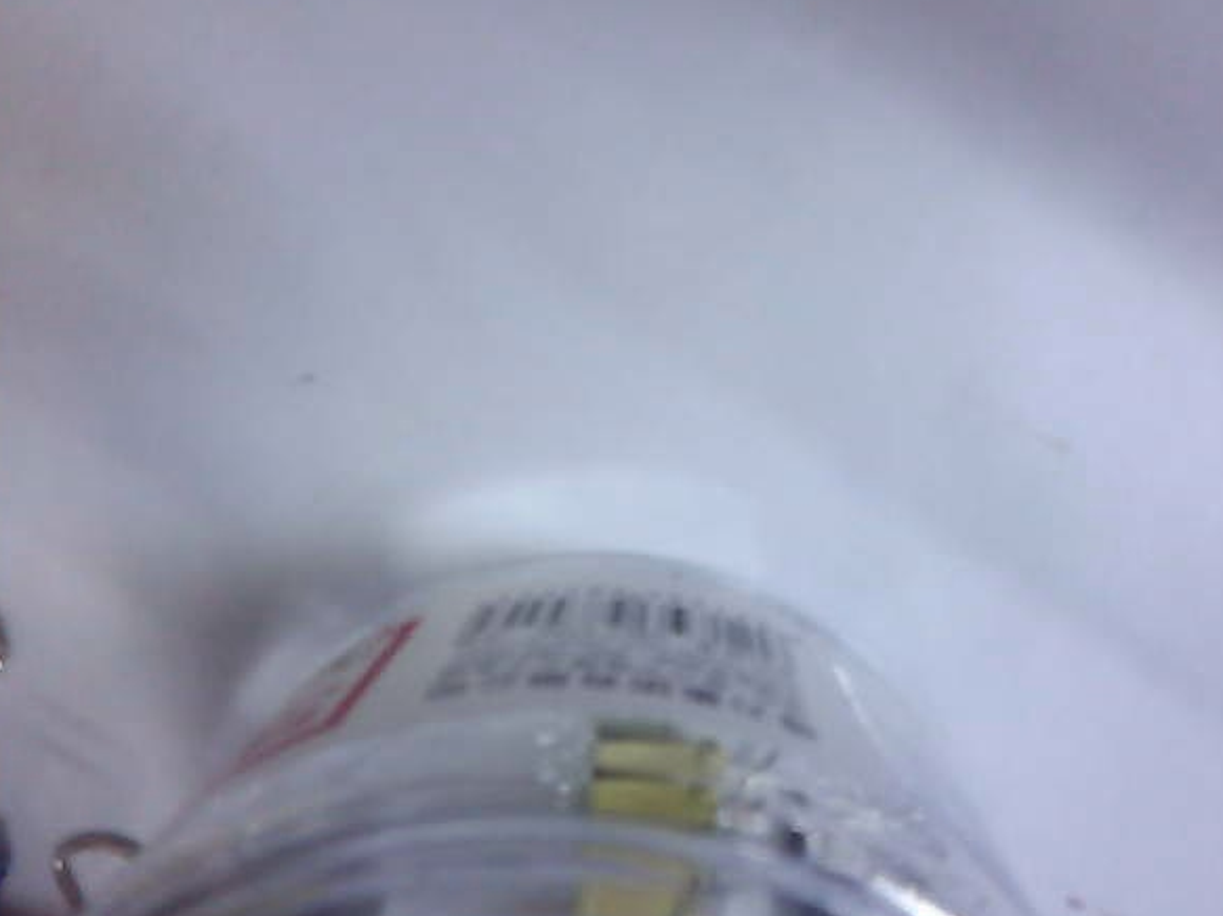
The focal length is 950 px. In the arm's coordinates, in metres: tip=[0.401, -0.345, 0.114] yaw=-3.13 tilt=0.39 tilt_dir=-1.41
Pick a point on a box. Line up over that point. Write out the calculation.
Box: at (606, 807)
Spot straight below the gripper: (608, 742)
Gap right in the image ≈ 0.004 m
Gap up in the image ≈ 0.013 m (measured parallel to the ground, though from here the point appears below the landing spot)
Image right, in the arm's axes = (cos(yaw), sin(yaw)) = (cos(-3.13), sin(-3.13)) = (-1.000, -0.012)
Image up, in the arm's axes = (-sin(yaw), cos(yaw)) = (0.012, -1.000)
Move = gap right · image right + gap up · image up = 0.004 · (-1.000, -0.012) + 0.013 · (0.012, -1.000) = (-0.004, -0.013) m
Goal = tip + move = (0.401, -0.345) + (-0.004, -0.013) = (0.397, -0.358) m
Length of the move = √((-0.004)² + (-0.013)²) = 0.014 m
Already lined up (within 0.02 m)? 0.014 < 0.02, so yes
